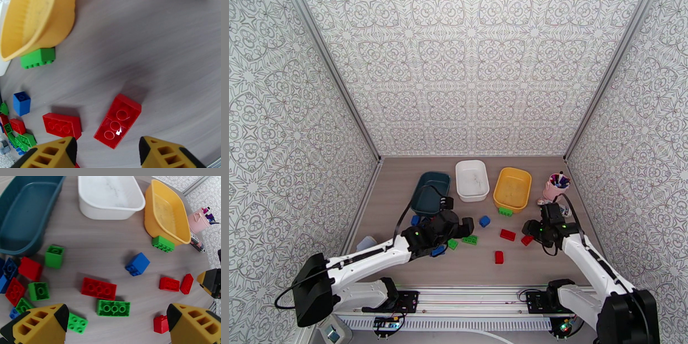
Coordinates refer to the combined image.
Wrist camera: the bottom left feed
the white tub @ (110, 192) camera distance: 31.9 centimeters
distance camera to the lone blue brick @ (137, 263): 24.3 centimeters
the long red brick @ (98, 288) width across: 3.2 centimeters
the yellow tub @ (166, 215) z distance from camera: 37.9 centimeters
